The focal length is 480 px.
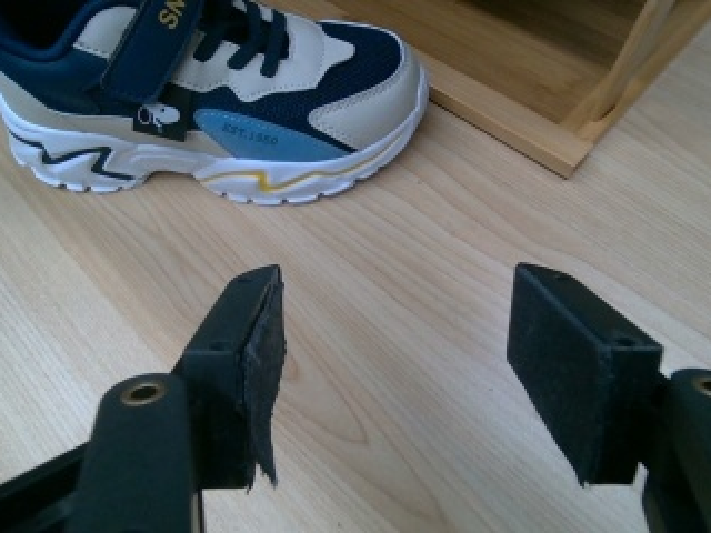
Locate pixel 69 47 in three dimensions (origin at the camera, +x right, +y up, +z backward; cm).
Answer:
(-11.3, 8.7, -19.0)

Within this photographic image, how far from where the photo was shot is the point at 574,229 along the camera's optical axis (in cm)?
23.2

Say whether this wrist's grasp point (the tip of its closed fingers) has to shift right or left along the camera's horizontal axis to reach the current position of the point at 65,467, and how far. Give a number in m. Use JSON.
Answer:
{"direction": "left", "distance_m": 0.047}

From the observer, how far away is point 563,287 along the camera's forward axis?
0.088 m

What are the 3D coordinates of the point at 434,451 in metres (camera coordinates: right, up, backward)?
(0.031, -0.072, -0.188)

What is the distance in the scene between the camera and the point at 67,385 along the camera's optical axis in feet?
0.687

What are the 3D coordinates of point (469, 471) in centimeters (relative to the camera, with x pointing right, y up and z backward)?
(4.4, -7.8, -18.3)

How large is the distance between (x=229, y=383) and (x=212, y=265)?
0.174m

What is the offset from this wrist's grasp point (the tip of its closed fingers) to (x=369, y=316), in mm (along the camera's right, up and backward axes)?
(-3, -16, -104)

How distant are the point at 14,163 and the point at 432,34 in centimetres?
25.8

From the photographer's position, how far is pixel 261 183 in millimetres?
237

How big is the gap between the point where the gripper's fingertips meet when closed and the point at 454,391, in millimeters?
102

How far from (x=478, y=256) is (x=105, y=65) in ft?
0.588

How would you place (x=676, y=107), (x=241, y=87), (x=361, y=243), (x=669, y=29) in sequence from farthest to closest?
(x=669, y=29), (x=676, y=107), (x=361, y=243), (x=241, y=87)

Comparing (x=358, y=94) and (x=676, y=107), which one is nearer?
(x=358, y=94)

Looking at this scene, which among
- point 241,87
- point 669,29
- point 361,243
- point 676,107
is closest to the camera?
point 241,87

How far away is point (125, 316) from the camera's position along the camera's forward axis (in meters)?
0.224

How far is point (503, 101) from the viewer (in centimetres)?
26.2

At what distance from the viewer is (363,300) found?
0.724 ft

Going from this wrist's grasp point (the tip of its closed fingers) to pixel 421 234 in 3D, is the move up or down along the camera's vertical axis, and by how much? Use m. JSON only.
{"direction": "up", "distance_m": 0.022}

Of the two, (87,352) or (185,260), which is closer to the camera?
(87,352)

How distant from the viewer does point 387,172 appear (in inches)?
10.04

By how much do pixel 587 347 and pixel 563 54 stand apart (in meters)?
0.266

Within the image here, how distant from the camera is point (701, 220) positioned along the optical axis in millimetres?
231

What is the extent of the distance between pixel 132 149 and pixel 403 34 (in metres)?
0.176

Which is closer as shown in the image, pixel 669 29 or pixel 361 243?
pixel 361 243

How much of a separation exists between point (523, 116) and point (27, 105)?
0.796 feet
